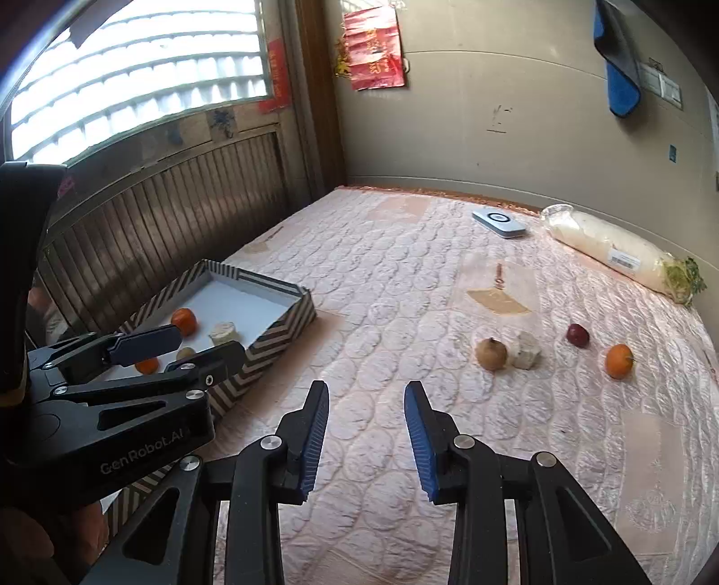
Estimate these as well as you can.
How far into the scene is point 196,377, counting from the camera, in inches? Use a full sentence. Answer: In this image, the depth of point 196,377 is roughly 4.0 in.
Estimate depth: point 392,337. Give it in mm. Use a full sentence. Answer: The camera is separated from point 392,337 by 258 mm.
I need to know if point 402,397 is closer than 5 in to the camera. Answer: Nope.
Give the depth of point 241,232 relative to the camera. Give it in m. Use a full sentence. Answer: The distance between the lens and point 241,232 is 0.582 m.
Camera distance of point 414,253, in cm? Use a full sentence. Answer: The distance from the camera to point 414,253 is 37.0 cm.
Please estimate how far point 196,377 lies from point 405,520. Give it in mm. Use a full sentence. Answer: The straight-line distance between point 196,377 and point 405,520 is 145 mm.
